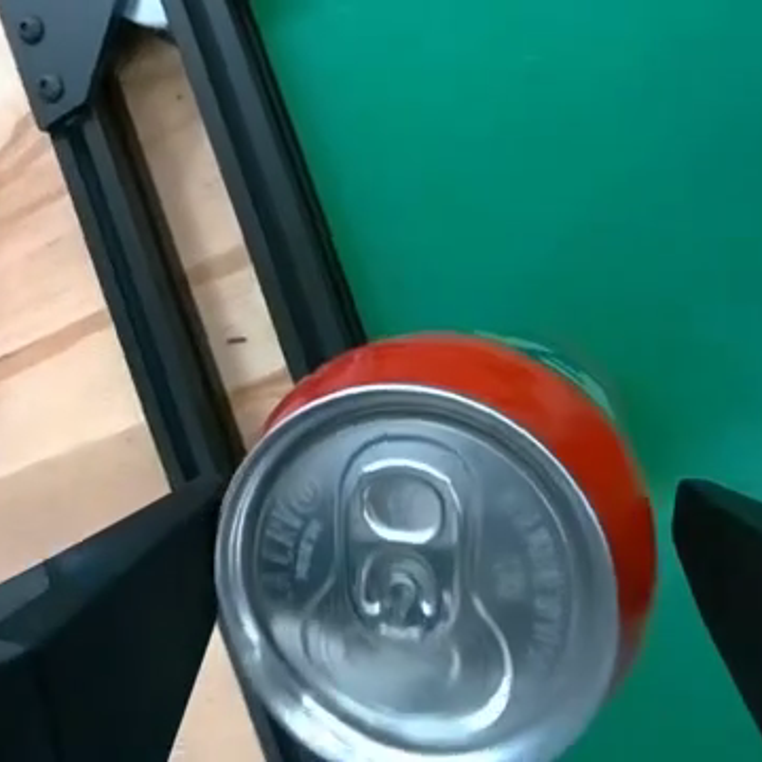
> How far across, left or right, is the can at (437, 570) from the jaws?
Left: 0.5 centimeters
> What is the depth value of the can at (437, 570)?
(A) 15.8 centimeters (B) 8.3 centimeters
B
